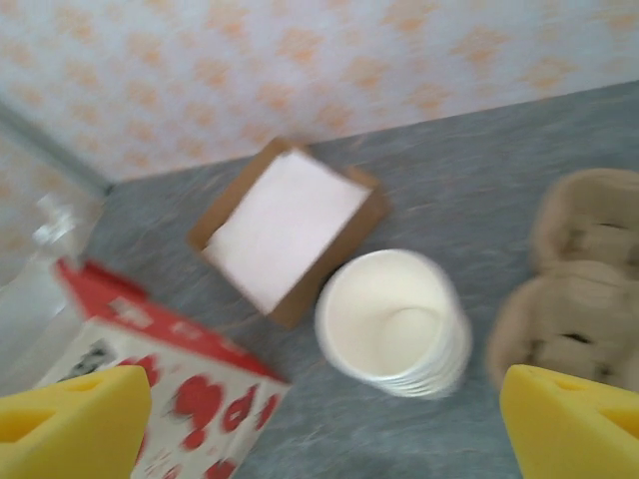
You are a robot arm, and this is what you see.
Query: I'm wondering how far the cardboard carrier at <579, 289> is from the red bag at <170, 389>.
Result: approx. 12.8 inches
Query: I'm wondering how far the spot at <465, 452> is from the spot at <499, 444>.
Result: approx. 1.2 inches
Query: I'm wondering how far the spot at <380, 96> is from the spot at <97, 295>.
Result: approx. 17.0 inches
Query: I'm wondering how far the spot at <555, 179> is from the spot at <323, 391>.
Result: approx. 14.0 inches
